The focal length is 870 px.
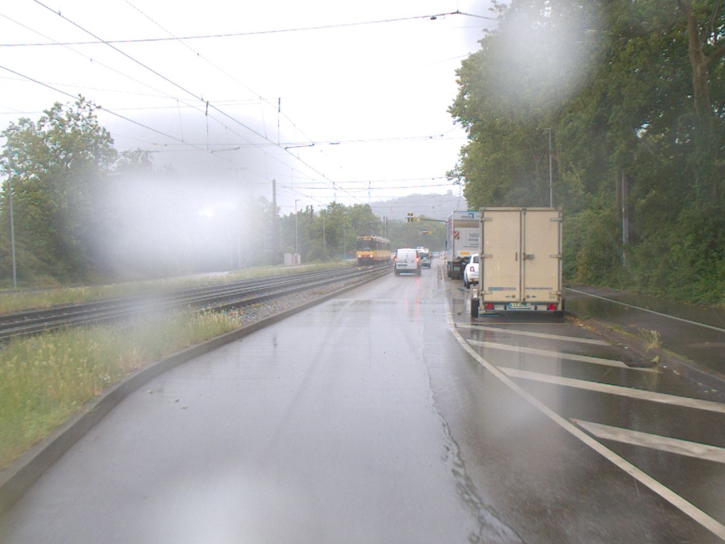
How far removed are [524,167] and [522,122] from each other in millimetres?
12240

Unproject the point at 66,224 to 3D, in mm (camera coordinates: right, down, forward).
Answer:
(-22292, -3481, 67257)

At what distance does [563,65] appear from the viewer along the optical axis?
26.7 meters

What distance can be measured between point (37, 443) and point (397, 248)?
173 feet

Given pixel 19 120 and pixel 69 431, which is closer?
pixel 69 431

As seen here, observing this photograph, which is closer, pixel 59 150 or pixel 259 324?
pixel 259 324

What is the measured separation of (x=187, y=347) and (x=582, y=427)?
7.02 m

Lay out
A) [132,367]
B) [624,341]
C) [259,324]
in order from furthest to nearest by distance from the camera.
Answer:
1. [259,324]
2. [624,341]
3. [132,367]

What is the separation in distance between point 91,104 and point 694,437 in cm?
6851

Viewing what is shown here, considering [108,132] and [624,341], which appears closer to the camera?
[624,341]

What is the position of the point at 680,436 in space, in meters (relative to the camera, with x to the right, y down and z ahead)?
(2.68, 1.32, 7.24)

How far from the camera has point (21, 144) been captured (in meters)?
69.4

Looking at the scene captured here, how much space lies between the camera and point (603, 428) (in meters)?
7.56

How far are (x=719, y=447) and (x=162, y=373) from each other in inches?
274

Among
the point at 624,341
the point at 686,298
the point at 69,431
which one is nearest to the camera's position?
the point at 69,431

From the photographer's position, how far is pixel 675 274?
941 inches

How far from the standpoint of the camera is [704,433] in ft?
24.2

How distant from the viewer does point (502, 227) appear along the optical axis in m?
20.4

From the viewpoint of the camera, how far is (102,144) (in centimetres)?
7144

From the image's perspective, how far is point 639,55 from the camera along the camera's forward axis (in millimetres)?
27095

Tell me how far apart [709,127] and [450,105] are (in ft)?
170

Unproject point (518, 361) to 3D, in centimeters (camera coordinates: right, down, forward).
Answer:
(367, 200, 2036)

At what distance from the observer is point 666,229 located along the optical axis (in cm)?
2825
